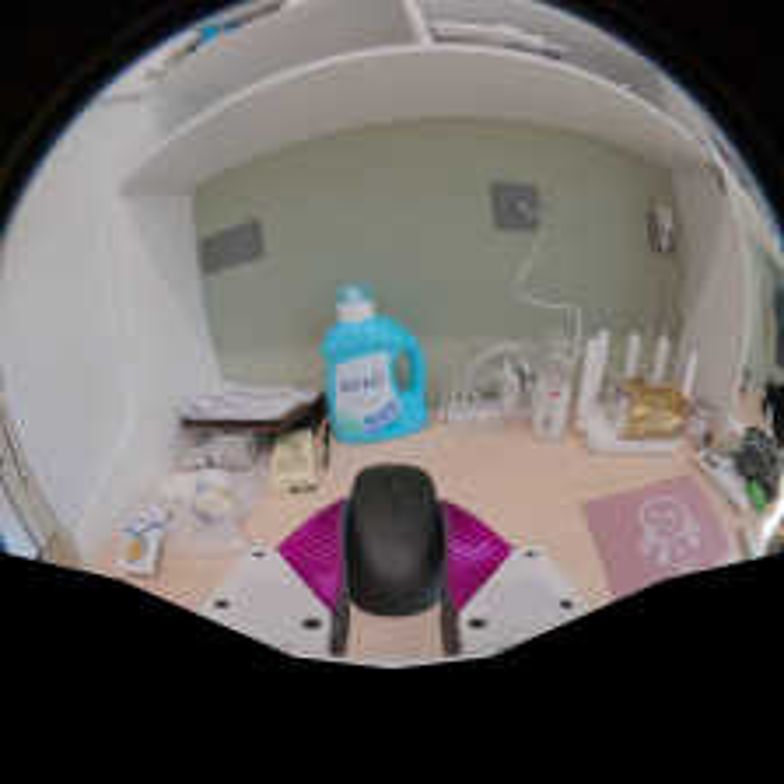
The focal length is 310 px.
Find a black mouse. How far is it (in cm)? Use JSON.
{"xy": [397, 547], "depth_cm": 11.3}
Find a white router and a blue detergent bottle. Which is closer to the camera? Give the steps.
White router: at (593, 421), depth ≈ 46.3 cm
Blue detergent bottle: at (365, 400), depth ≈ 51.7 cm
Compare the depths: 46.3 < 51.7
Closer to the camera: white router
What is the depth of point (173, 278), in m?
0.508
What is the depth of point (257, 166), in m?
0.473
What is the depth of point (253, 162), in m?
0.469
